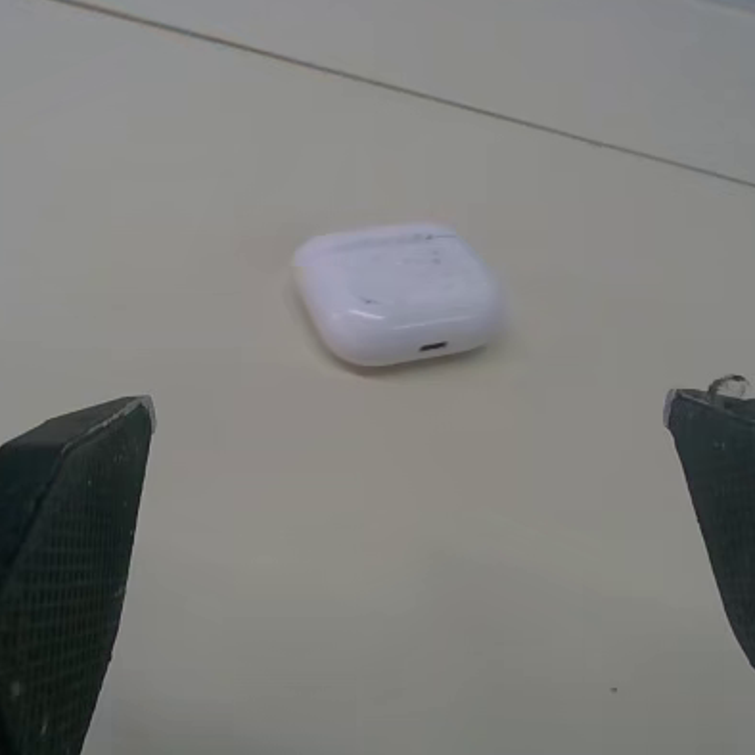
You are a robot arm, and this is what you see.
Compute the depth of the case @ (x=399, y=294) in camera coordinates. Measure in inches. 7.2 in.
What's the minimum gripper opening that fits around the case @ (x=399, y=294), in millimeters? 49 mm.
